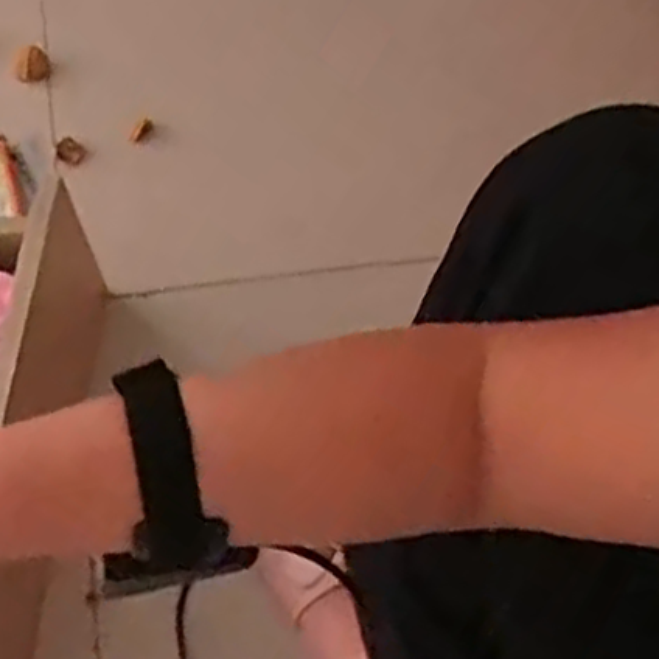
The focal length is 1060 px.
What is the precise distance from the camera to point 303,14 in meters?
1.577

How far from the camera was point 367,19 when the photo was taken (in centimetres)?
156.0

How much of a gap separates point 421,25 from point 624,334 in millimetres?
1257

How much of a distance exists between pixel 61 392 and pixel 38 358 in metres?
0.041

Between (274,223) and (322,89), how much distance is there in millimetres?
300

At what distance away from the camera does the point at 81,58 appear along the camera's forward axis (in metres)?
1.656

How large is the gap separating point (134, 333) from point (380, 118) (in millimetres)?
994

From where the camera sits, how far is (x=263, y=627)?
0.726 metres

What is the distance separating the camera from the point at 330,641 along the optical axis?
720mm

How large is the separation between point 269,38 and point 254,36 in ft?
0.077

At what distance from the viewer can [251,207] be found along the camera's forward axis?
75.65 inches

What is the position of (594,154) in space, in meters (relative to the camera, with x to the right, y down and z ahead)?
(0.107, -0.071, 0.467)

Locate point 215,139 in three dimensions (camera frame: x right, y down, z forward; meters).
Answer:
(-0.192, -0.313, 1.800)

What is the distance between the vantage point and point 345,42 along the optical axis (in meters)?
1.619

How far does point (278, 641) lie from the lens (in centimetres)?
72.5

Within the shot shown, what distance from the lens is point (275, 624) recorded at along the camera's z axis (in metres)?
0.725

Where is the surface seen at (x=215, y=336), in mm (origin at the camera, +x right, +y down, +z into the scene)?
(-96, 6, 890)
